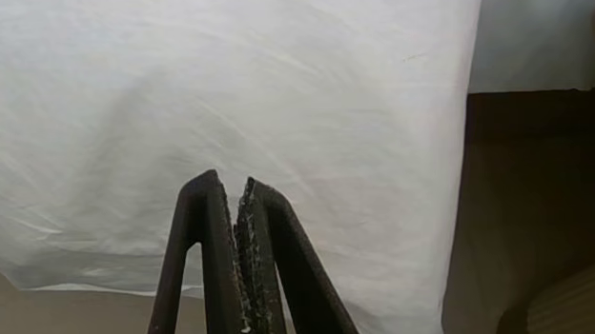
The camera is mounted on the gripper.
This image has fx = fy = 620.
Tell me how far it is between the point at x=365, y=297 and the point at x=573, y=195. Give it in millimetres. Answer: Roughly 658 mm.
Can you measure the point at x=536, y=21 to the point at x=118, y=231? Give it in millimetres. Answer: Roughly 360 mm.
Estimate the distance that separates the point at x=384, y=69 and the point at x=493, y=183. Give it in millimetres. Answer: Roughly 652 mm.
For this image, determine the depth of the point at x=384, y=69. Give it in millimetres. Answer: Roughly 364 mm.
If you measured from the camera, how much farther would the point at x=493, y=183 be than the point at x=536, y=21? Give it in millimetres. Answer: Roughly 444 mm.
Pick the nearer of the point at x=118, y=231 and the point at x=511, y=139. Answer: The point at x=118, y=231.
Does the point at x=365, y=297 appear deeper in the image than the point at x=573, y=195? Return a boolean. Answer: False
